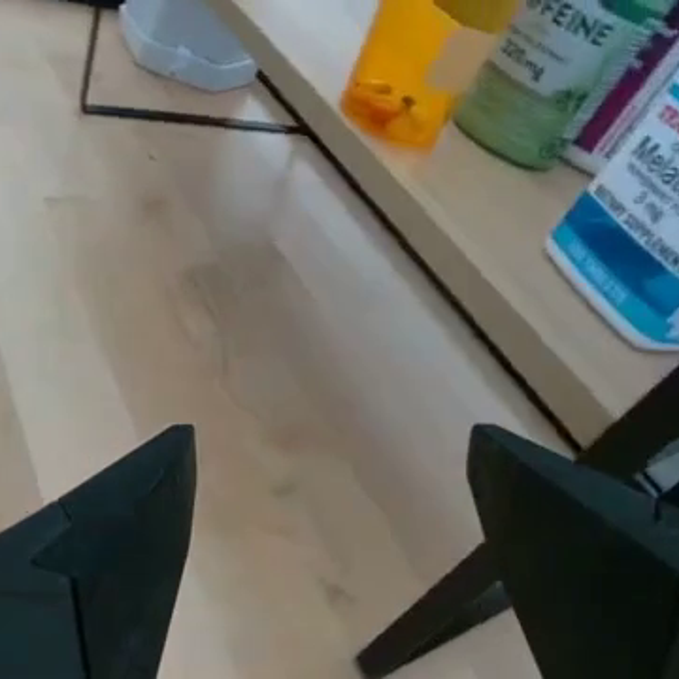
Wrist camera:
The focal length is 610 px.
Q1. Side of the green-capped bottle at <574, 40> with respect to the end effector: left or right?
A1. right

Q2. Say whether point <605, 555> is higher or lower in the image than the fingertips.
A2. lower

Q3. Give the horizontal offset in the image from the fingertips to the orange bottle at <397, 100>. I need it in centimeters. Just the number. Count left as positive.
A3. -3.1

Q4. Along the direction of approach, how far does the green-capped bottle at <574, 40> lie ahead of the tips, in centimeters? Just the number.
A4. 13.7

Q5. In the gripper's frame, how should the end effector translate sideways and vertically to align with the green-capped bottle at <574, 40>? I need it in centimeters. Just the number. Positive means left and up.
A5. -9.3, 8.0

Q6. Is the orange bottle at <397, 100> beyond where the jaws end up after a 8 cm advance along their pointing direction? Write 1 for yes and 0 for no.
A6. 1

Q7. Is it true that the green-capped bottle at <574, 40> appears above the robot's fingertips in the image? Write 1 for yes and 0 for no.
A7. 1

